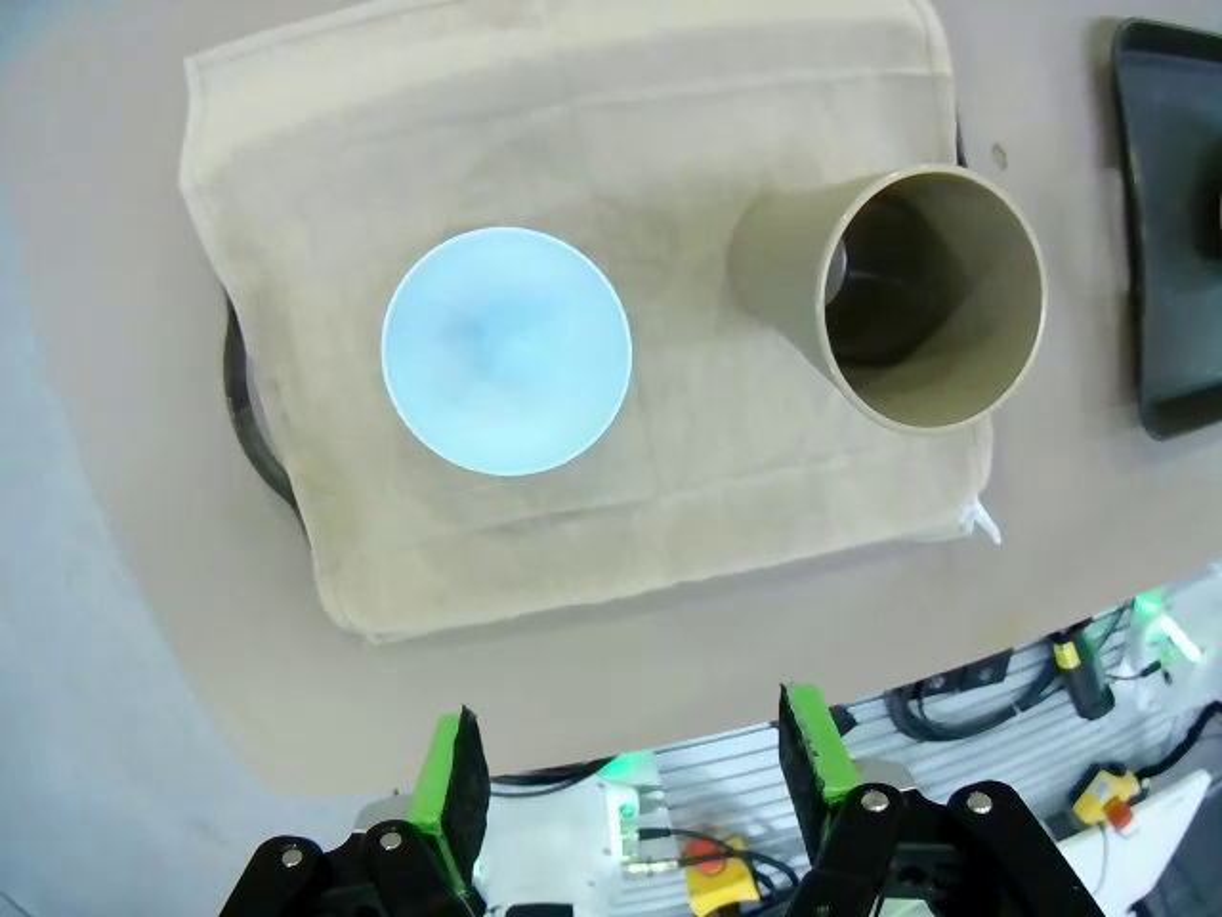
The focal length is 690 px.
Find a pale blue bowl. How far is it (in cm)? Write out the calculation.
Position in the image: (506, 342)
Endpoints: (382, 351), (631, 351)
Size in pixels = 631 - 382 = 249 px
Physical size ≈ 11.4 cm
Distance = focal length × physical size / size in pixels = 690 × 11.4 / 249 = 31.6 cm
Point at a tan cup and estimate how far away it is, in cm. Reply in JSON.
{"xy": [902, 277], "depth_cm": 29.5}
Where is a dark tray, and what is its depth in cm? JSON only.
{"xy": [1177, 381], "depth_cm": 38.3}
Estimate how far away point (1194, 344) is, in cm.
37.3
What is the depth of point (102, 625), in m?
1.435
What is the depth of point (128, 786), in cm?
166.6
